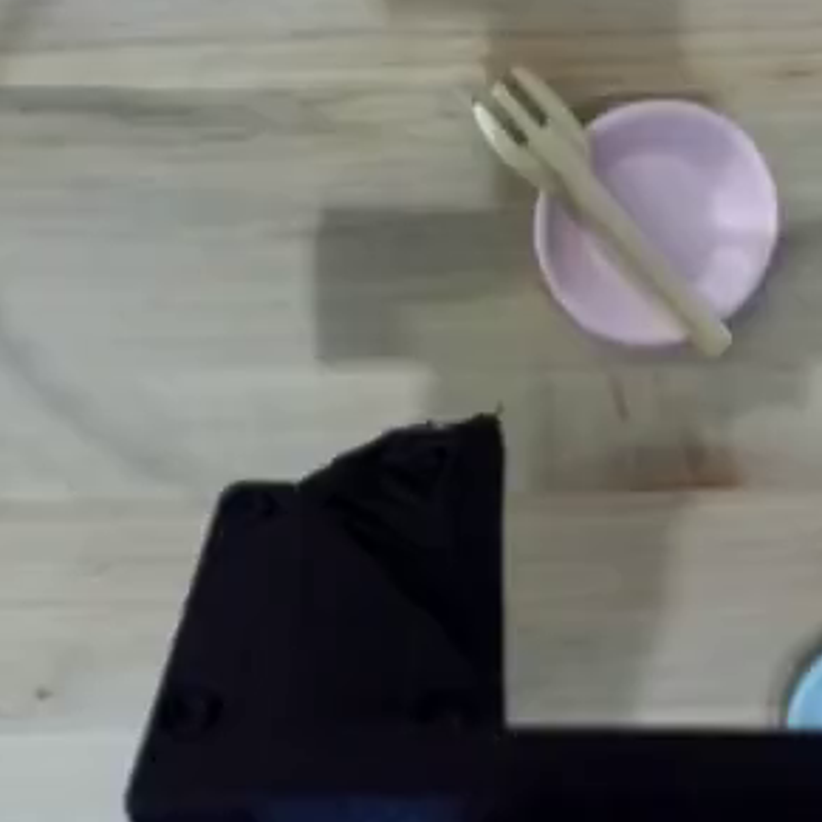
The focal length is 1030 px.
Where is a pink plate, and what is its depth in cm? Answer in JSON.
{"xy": [676, 159], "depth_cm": 33.1}
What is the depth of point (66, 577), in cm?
35.8
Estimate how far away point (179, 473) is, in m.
0.351
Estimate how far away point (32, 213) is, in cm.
32.2
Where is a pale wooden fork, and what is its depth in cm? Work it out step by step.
Position in the image: (526, 122)
Edge pixels: (488, 87), (716, 315)
Size in pixels = √((716 - 488)² + (315 - 87)²) = 322 px
Real size ≈ 10.4 cm
Depth = focal length · real size / size in pixels = 1030 · 10.4 / 322 = 33.3 cm
